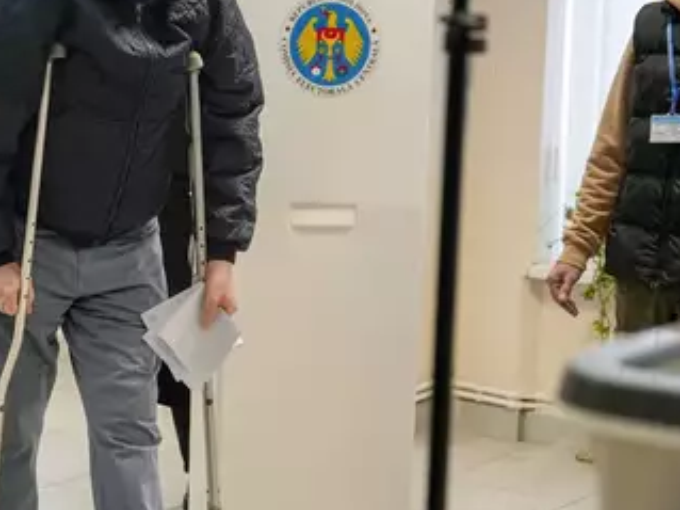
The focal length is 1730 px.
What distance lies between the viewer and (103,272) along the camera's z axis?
308cm

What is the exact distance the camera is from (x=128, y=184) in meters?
3.05

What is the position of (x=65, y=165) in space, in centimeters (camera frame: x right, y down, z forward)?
(-48, -16, 300)

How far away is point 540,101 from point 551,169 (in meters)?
0.21

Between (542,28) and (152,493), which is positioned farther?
(542,28)

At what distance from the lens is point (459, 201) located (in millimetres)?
1003

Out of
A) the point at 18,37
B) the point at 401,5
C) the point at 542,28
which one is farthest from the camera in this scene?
the point at 542,28

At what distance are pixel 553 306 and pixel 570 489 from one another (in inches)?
28.0

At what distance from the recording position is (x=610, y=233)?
336cm

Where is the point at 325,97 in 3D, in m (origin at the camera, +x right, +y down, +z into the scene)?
(-0.03, -0.33, 3.60)

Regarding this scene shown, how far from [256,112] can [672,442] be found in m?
2.23

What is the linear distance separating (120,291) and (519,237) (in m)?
2.28

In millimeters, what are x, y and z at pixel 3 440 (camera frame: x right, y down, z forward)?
(-621, 342, 3172)

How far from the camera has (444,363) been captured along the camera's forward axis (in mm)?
1051

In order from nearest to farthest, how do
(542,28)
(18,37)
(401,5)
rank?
(18,37) < (401,5) < (542,28)

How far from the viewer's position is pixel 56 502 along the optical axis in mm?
4344

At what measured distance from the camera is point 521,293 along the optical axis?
5206 millimetres

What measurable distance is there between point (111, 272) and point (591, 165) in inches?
39.2

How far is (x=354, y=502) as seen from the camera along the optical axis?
3.77 m

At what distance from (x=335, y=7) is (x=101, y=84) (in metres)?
0.77

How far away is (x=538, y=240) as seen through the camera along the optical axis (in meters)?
5.17

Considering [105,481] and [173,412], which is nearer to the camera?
[105,481]
